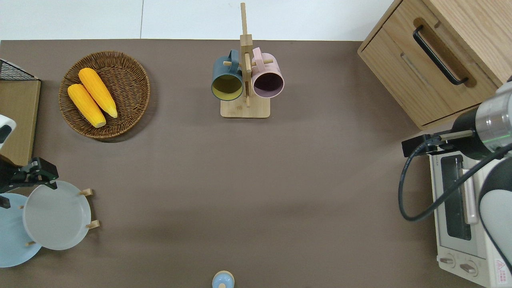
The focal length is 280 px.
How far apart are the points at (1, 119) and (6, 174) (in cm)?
9.3
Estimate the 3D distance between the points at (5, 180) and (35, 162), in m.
0.05
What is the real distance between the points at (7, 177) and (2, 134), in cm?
7.7
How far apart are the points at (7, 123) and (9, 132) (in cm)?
1.5
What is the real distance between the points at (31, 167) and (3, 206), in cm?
12.9
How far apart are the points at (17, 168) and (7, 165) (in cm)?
2.5
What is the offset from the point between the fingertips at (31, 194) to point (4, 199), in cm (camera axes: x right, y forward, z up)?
-3.8, -2.2, -0.7
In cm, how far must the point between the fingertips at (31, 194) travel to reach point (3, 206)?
4.8
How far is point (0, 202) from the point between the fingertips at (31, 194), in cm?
4.9
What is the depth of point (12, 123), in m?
0.45
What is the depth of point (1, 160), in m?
0.45
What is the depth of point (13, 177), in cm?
48.9
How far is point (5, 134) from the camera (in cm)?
44.0
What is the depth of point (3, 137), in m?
0.44
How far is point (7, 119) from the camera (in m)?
0.44
